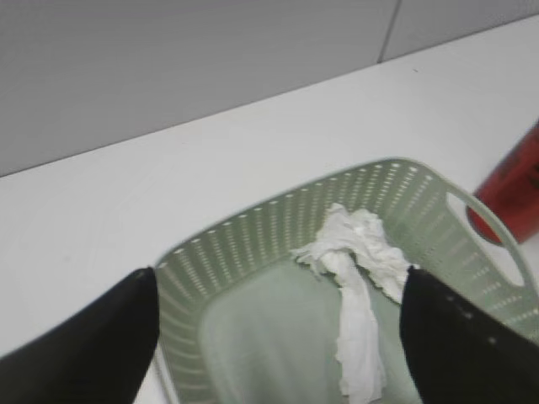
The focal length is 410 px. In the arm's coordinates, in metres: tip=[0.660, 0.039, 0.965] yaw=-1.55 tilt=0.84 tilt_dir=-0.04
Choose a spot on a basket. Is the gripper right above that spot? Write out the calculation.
Basket: at (249, 321)
Where the gripper would land: (254, 364)
Gap right in the picture ≈ -0.003 m
Gap up in the picture ≈ 0.030 m
Picture right, in the arm's axes = (cos(yaw), sin(yaw)) = (cos(-1.55), sin(-1.55)) = (0.021, -1.000)
Picture up, in the arm's axes = (-sin(yaw), cos(yaw)) = (1.000, 0.021)
Move = gap right · picture right + gap up · picture up = -0.003 · (0.021, -1.000) + 0.030 · (1.000, 0.021) = (0.030, 0.004) m
New position = tip + move = (0.660, 0.039) + (0.030, 0.004) = (0.690, 0.043) m
Length of the move = √(0.030² + 0.004²) = 0.030 m
Lined up (within 0.02 m)? 0.030 ≥ 0.02, so no
